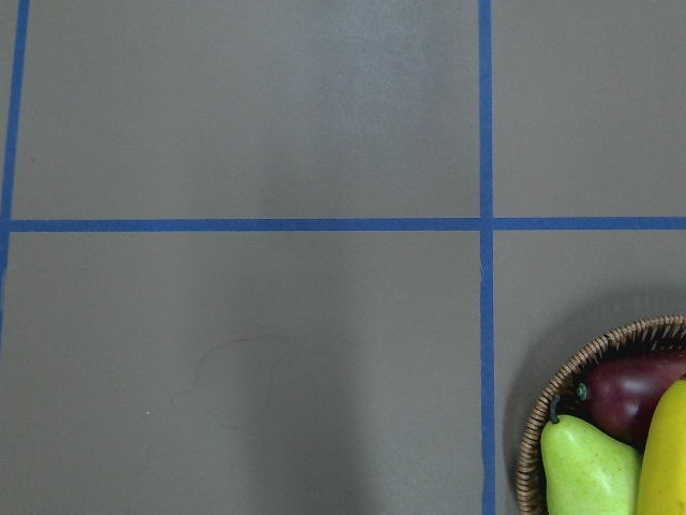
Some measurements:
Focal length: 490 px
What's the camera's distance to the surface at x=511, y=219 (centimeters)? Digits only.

39.1

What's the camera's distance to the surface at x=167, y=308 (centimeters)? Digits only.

40.4

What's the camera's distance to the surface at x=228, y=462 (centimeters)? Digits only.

39.0

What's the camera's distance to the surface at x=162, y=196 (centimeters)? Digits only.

41.2

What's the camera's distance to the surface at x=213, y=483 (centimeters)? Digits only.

39.0

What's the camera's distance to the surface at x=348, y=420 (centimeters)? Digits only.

38.7

